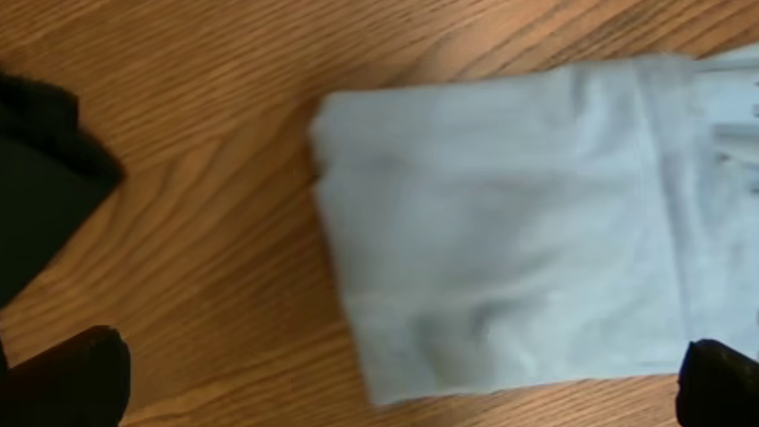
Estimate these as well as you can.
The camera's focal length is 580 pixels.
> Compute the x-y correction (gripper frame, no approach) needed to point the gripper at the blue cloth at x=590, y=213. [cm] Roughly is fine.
The in-plane displacement from the gripper axis to the blue cloth at x=590, y=213 amounts to 9 cm to the right and 8 cm down.
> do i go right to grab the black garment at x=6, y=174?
No.
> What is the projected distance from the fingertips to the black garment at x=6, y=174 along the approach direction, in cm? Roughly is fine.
17 cm along the approach axis.
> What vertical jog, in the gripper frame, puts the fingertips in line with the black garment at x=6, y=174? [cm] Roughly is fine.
For the arm to point straight at the black garment at x=6, y=174, its up/down shift in the gripper frame is 6 cm down.
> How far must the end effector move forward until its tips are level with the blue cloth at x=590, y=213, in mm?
It's 182 mm.
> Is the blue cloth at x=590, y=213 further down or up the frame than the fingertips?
The blue cloth at x=590, y=213 is further up in the frame.
